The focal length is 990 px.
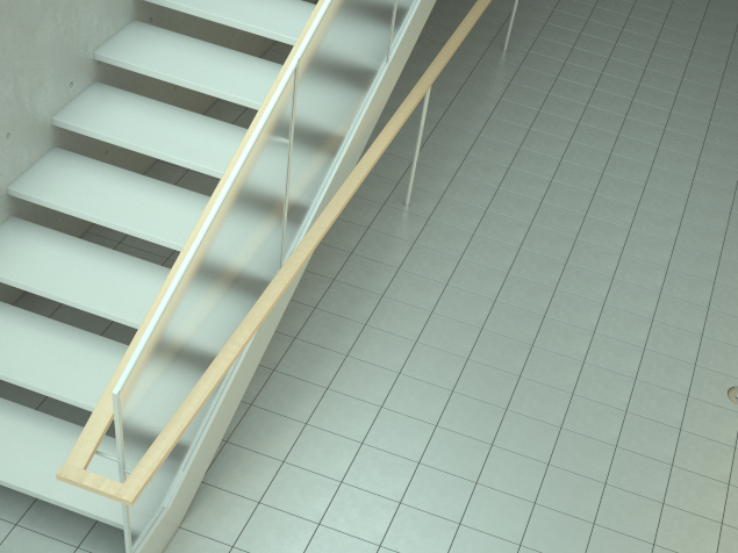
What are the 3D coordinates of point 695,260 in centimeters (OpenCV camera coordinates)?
(223, -8, 725)

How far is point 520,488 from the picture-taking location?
5.19 m

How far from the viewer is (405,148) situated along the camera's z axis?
7.92 m

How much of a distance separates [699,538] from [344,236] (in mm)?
3045

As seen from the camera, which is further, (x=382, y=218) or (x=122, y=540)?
(x=382, y=218)

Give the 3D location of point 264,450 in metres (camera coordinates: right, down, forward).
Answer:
(-0.54, 0.86, 5.16)

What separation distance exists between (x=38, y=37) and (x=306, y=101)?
5.23 feet

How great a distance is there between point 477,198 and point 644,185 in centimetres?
137

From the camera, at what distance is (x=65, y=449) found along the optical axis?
4735 mm

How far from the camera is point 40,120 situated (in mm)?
5792

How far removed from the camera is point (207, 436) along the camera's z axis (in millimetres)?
4724

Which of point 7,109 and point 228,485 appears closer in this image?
point 228,485

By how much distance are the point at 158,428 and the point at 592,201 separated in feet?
14.6

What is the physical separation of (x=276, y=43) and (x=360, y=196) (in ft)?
7.17

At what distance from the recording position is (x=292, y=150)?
16.2 feet

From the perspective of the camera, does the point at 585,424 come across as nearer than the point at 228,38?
Yes

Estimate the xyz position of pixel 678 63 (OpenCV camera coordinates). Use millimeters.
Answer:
(2678, -1721, 9801)

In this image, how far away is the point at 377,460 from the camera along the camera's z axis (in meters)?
5.21

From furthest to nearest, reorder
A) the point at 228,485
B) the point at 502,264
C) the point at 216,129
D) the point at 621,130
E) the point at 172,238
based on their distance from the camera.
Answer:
the point at 621,130
the point at 502,264
the point at 216,129
the point at 172,238
the point at 228,485

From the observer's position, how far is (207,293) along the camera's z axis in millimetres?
4319

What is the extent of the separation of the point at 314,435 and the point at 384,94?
203 centimetres

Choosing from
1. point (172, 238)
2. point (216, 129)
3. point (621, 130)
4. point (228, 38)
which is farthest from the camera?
point (621, 130)

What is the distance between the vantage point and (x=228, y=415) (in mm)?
4960
